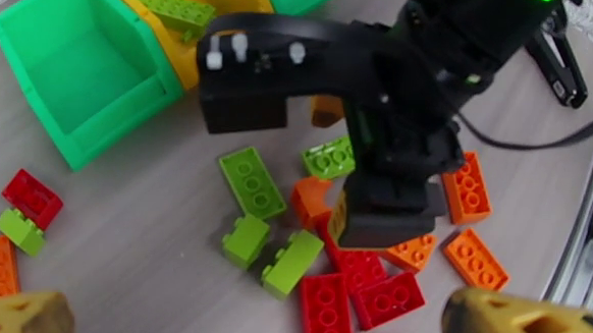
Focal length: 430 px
- Q: distance between the green brick located at <259, 197> and the orange brick located at <474, 261> in inches?
- 7.6 in
- I need the width of the green brick located at <259, 197>. Report lengths in inches.
- 1.3 in
